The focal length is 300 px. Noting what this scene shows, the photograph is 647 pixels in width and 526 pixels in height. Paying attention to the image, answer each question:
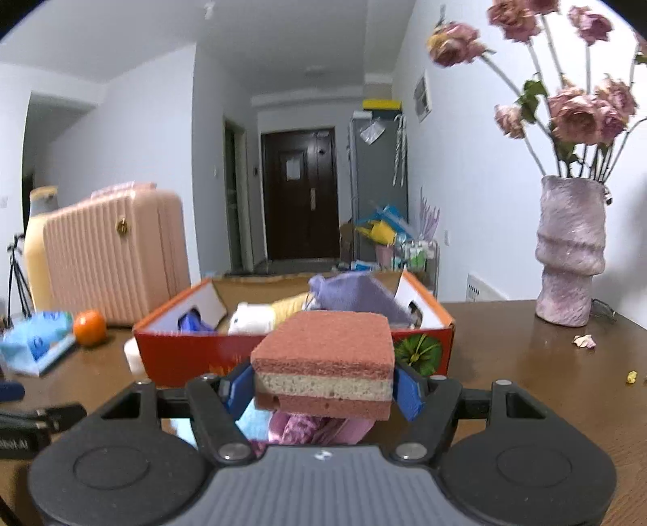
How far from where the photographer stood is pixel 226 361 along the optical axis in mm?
275

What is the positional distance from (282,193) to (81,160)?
3.07 metres

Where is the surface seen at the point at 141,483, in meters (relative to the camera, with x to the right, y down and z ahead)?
(-0.034, 0.035, 0.040)

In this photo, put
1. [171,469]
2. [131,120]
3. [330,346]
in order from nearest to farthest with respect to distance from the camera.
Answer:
1. [171,469]
2. [330,346]
3. [131,120]

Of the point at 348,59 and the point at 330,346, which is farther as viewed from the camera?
the point at 348,59

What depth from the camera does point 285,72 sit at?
3125 millimetres

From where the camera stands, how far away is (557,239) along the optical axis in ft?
1.17

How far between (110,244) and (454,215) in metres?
1.61

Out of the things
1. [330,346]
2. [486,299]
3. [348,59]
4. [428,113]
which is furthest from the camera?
[348,59]

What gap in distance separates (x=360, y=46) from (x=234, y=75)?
64.31 inches

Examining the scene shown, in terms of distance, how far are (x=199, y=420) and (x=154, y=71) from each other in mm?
3484

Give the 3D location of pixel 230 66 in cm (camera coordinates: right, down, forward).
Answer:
(-111.0, -267.1, 269.2)

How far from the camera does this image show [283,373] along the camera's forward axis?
11.7 centimetres

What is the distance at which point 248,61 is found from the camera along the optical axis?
2.66 m

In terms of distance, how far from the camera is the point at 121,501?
0.111ft

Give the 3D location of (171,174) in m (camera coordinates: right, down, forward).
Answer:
(-1.427, -1.096, 2.409)

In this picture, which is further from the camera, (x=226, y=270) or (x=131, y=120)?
(x=226, y=270)

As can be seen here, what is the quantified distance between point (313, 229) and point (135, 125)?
3.10 meters

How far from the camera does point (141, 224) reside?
39.6 cm

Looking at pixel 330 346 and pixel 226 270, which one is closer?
pixel 330 346

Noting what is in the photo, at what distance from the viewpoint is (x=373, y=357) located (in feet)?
0.38

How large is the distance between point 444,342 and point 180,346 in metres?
0.25

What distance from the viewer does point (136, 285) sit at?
41.9 cm
